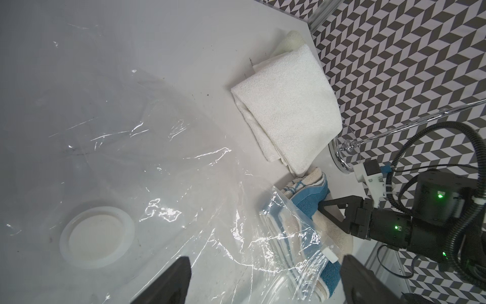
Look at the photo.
Sweeping across the image from its left edge, which of the valve cap seen at x=96, y=238 or the white zip slider seen at x=330, y=254 would the gripper draw level with first?
the valve cap

In this frame rotated by 180 degrees, is the white zip slider seen at x=330, y=254 to the left or right of the valve cap seen at x=96, y=238?
left

